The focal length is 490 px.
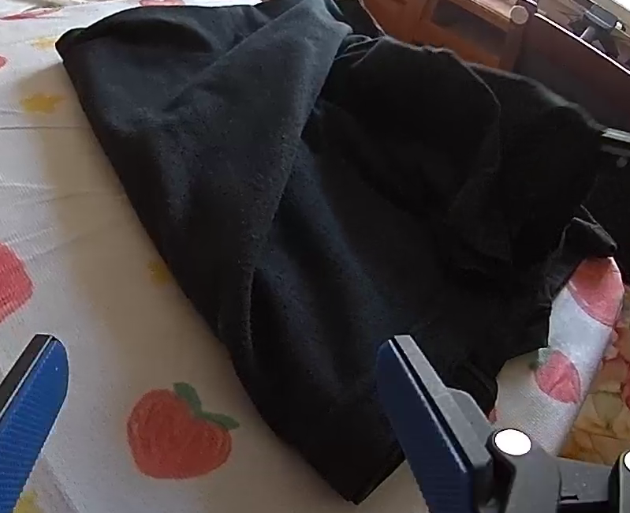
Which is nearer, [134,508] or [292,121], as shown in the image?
[134,508]

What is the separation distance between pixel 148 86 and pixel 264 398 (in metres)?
0.187

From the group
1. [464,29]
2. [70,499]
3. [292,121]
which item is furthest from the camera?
[464,29]

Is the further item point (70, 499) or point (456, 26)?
point (456, 26)

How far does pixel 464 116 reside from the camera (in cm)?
23.6

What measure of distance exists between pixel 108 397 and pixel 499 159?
205 millimetres

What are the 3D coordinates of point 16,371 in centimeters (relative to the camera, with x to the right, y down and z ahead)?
(-6.0, 2.5, 8.4)

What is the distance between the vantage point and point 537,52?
2.233 ft

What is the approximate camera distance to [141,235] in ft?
0.668

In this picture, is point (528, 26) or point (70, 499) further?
point (528, 26)

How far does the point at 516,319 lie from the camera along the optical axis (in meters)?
0.220

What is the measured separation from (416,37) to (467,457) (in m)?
1.359

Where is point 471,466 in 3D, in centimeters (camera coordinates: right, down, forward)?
(2.7, 3.4, 7.3)

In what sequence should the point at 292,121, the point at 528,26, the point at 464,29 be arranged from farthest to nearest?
the point at 464,29, the point at 528,26, the point at 292,121

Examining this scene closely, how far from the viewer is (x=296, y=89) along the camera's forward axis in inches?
8.96

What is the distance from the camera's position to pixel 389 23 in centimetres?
128.2

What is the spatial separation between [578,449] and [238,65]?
0.536 metres

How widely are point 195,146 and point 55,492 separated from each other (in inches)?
6.04

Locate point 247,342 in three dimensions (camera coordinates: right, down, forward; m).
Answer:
(-0.023, 0.029, 0.164)

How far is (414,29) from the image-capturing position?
48.87 inches

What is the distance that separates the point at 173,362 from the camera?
0.547 ft

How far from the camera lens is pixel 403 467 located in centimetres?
16.6

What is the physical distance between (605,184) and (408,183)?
69.1 centimetres
